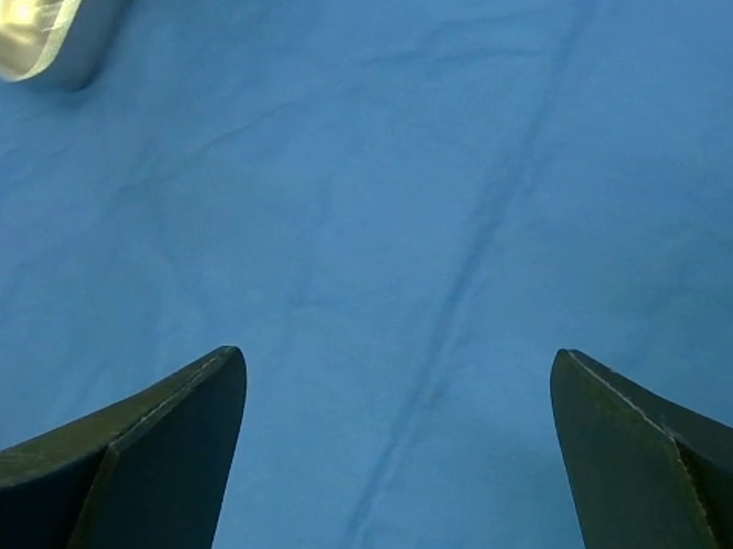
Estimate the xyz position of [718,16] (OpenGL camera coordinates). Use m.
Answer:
(0.177, 0.130, -0.295)

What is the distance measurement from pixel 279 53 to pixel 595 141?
0.680 ft

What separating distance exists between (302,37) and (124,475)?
0.350 metres

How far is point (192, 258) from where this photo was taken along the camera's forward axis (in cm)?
40.7

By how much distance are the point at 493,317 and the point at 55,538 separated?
0.902 feet

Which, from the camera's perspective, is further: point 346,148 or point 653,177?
point 346,148

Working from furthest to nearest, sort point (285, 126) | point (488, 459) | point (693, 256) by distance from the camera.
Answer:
point (285, 126)
point (488, 459)
point (693, 256)

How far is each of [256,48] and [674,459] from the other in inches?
15.14

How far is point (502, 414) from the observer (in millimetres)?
319

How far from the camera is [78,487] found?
7.7 cm

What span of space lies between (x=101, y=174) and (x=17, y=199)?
8.4 cm

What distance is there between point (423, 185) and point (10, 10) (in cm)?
38.6

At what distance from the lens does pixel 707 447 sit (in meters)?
0.080

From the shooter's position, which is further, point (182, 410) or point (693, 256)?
point (693, 256)

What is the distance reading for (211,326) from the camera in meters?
0.396

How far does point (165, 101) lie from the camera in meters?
0.428

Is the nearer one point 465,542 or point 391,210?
point 465,542

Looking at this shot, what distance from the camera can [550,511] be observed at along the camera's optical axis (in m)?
0.305

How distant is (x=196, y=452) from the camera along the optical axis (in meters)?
0.117

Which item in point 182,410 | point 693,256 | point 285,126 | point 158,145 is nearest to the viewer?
point 182,410

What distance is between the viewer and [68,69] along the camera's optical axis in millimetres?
435

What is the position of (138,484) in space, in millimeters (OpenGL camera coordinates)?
(-34, -31, -93)

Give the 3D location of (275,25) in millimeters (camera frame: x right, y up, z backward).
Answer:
(-59, 162, -399)
